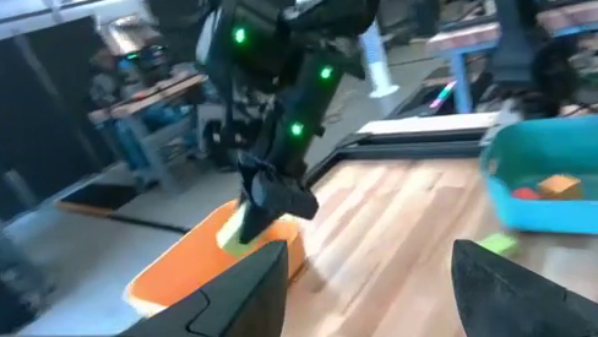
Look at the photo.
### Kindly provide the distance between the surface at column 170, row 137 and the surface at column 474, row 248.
Approx. 3668 millimetres

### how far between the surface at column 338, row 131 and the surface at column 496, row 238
Approx. 3056 millimetres

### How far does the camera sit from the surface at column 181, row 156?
Approx. 4002 millimetres

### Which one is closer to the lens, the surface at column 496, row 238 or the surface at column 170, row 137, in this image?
The surface at column 496, row 238

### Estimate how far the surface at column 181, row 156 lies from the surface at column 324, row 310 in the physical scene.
Approx. 3761 millimetres

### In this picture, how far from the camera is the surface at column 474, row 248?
Approx. 94 millimetres

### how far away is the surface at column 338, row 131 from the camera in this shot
Approx. 3439 millimetres

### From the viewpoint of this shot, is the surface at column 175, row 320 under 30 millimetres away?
Nope

